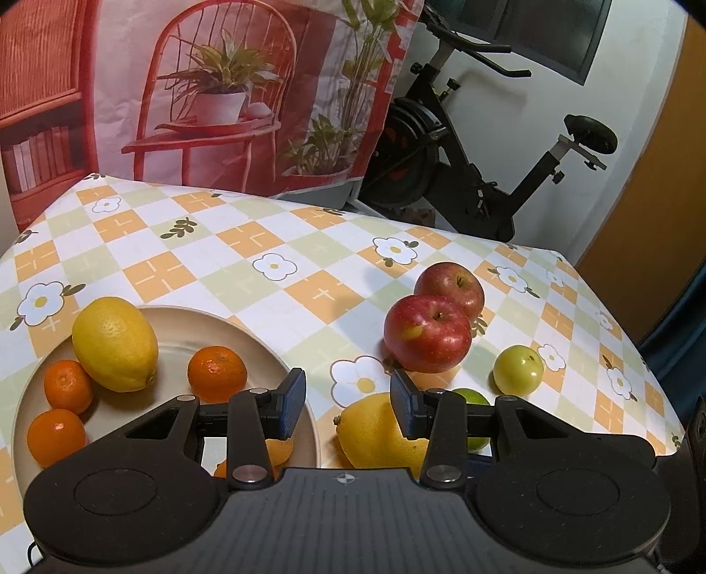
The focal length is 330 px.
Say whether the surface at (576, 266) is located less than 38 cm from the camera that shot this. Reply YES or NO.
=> NO
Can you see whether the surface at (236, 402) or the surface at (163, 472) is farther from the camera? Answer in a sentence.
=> The surface at (236, 402) is the farther one.
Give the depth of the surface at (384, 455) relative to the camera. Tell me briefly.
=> Estimated at 15 cm.
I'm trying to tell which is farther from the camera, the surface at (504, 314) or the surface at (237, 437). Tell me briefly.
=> Looks like the surface at (504, 314).
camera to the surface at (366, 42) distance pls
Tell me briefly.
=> Approximately 81 cm.
